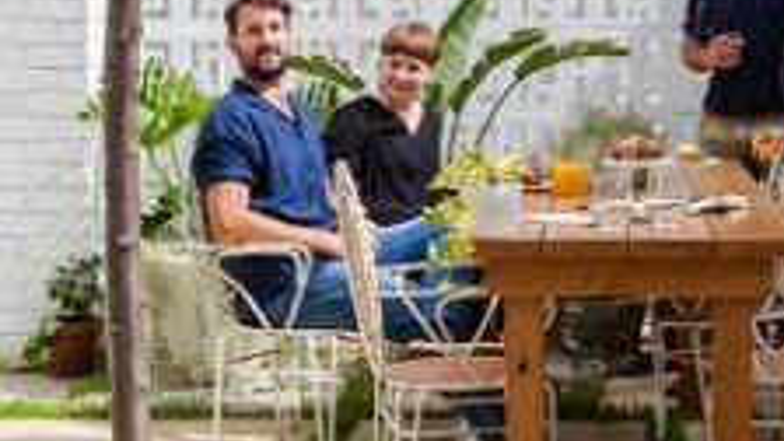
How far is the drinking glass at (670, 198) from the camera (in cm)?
602.5
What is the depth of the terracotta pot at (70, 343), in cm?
777.5
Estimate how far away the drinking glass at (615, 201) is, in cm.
600.6
